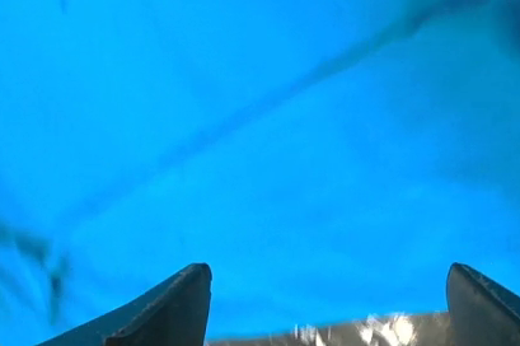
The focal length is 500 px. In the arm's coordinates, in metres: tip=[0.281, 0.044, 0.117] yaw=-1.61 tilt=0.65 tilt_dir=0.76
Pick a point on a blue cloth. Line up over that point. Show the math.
Blue cloth: pixel (318, 98)
Where the gripper would land: (434, 170)
Offset right in the image ≈ -0.060 m
Offset up in the image ≈ 0.028 m
Image right, in the arm's axes = (cos(yaw), sin(yaw)) = (cos(-1.61), sin(-1.61)) = (-0.039, -0.999)
Image up, in the arm's axes = (-sin(yaw), cos(yaw)) = (0.999, -0.039)
Move = offset right * image right + offset up * image up = -0.060 * (-0.039, -0.999) + 0.028 * (0.999, -0.039) = (0.030, 0.059) m
New position = tip + move = (0.281, 0.044) + (0.030, 0.059) = (0.311, 0.103) m
Distance to move = sqrt(0.030^2 + 0.059^2) = 0.066 m
Lined up before moving (within 0.02 m)? 0.066 >= 0.02, so no
